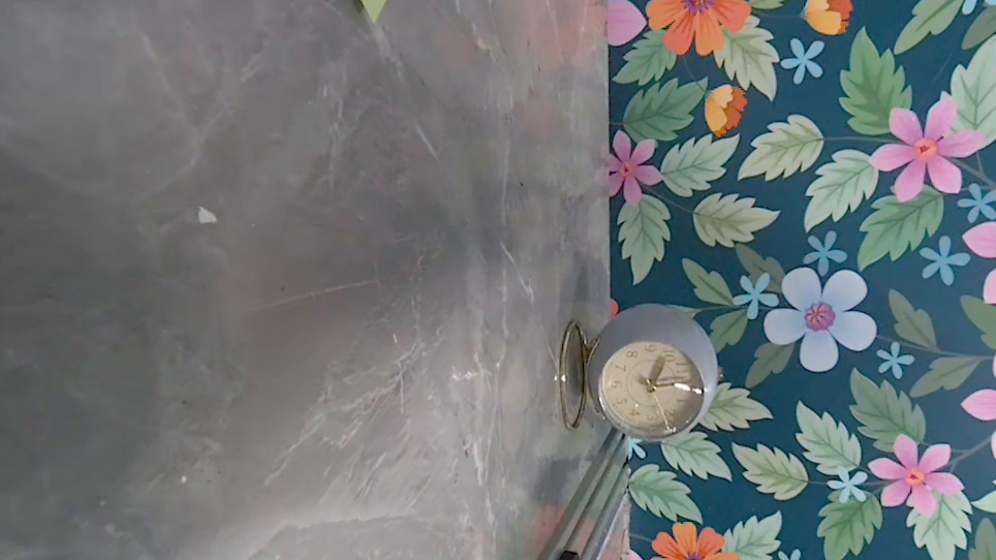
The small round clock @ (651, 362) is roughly 9 cm across.
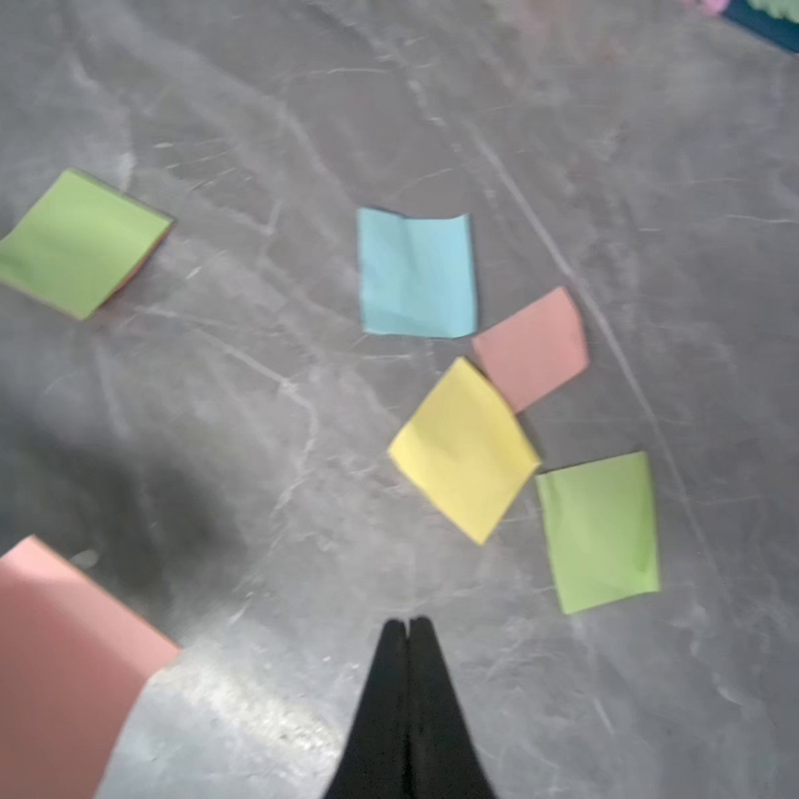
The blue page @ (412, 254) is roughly 7 cm across.
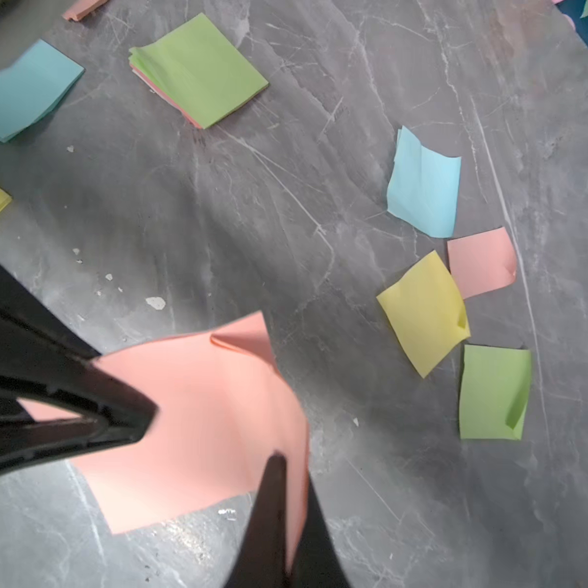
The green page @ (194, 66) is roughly 8 cm across.
